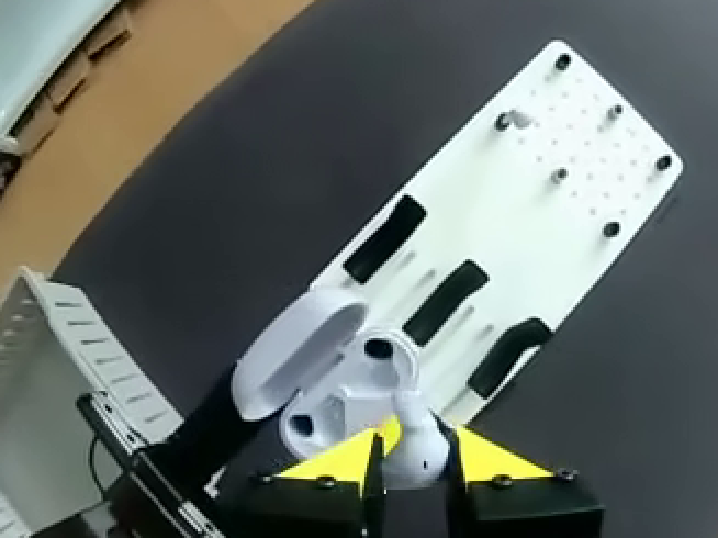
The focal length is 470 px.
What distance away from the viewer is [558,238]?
0.33 meters

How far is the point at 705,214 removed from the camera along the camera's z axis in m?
0.32

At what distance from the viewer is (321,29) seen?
0.36 metres

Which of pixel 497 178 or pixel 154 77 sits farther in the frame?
pixel 154 77

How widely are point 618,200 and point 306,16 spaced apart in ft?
1.01

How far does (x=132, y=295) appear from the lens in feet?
1.23

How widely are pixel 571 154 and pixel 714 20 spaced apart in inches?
10.08

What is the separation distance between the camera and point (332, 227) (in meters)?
0.36

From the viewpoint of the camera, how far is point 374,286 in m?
0.34

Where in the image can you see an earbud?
(407, 455)

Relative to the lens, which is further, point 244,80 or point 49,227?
point 49,227

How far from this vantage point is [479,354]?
335mm

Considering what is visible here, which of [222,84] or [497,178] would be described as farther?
[222,84]

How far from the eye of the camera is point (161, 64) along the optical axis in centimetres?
118.2

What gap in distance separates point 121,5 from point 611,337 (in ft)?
5.13

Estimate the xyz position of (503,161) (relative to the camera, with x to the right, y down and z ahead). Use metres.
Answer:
(0.109, -0.083, 0.337)

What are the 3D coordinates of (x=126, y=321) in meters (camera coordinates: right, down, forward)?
(-0.208, 0.046, 0.375)
